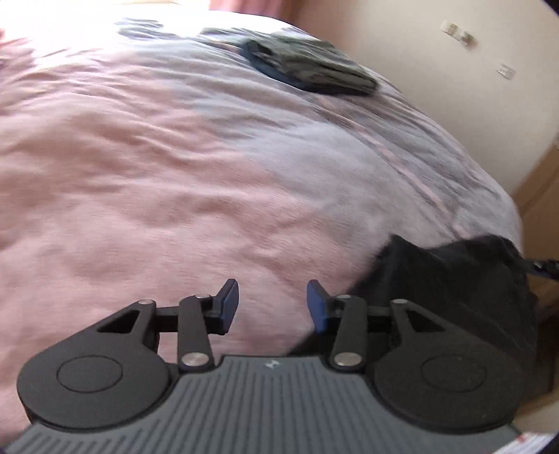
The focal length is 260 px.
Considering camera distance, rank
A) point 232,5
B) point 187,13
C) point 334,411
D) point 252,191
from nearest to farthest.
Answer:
point 334,411 → point 252,191 → point 187,13 → point 232,5

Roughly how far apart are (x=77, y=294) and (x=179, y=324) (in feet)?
0.380

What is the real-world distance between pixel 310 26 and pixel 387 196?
7.028ft

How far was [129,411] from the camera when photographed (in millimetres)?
39

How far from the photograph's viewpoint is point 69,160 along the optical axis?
0.659 ft

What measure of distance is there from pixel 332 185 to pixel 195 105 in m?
0.208

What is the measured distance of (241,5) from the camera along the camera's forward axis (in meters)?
1.364

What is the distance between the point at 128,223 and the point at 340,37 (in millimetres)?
2068

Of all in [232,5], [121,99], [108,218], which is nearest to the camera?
[108,218]

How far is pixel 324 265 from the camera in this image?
20.0 centimetres

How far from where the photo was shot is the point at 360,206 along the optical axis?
0.252m

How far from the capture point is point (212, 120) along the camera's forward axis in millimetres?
297

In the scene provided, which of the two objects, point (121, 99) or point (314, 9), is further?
point (314, 9)

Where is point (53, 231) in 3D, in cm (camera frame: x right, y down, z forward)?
(-17.7, 0.4, 15.7)

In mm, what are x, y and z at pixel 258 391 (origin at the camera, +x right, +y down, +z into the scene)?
(-3, 38, 51)

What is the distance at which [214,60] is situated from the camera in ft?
1.476

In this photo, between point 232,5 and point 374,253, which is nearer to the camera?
point 374,253

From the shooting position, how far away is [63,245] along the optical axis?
15.3cm

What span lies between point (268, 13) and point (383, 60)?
3.065 feet

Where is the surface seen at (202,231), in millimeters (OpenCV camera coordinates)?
(-52, 4, 193)

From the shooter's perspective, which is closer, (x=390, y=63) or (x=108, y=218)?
(x=108, y=218)

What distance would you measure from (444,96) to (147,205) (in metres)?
1.674

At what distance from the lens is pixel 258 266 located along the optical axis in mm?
186
